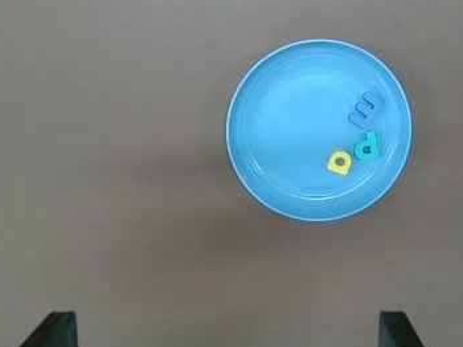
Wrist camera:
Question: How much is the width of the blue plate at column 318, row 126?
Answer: 19.6 cm

